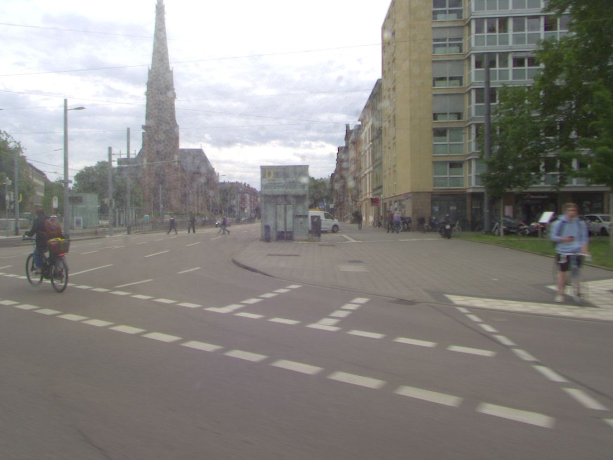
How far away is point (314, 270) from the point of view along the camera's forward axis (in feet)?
44.8

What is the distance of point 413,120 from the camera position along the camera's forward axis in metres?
39.6

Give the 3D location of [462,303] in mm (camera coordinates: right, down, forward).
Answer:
(2960, 1354, 9181)

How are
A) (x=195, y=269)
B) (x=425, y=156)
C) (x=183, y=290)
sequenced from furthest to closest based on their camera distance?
(x=425, y=156) → (x=195, y=269) → (x=183, y=290)

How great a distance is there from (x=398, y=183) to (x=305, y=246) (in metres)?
24.3

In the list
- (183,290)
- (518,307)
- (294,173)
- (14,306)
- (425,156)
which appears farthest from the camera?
(425,156)

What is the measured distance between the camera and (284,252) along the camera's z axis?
1934cm

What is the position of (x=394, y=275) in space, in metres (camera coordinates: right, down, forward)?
(2.34, 1.17, 12.81)

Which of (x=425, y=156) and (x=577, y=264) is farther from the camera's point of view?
(x=425, y=156)

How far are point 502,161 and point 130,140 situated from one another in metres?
29.8

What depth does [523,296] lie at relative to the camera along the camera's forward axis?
32.2 feet

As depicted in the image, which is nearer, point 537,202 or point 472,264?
point 472,264

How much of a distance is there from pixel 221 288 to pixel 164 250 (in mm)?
11319

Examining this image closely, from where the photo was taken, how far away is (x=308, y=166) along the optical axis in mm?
27006

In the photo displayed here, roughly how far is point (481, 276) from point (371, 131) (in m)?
55.8

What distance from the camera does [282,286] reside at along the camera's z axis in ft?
35.7

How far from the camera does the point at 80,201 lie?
48878 millimetres

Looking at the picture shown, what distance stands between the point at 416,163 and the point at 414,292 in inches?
1220

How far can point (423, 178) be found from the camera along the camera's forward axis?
39723 millimetres

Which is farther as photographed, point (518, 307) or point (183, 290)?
point (183, 290)

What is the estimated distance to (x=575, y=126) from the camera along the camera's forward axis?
32738 mm

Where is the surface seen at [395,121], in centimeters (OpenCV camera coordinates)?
(881, -1039, 4682)

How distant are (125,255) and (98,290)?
29.4 ft
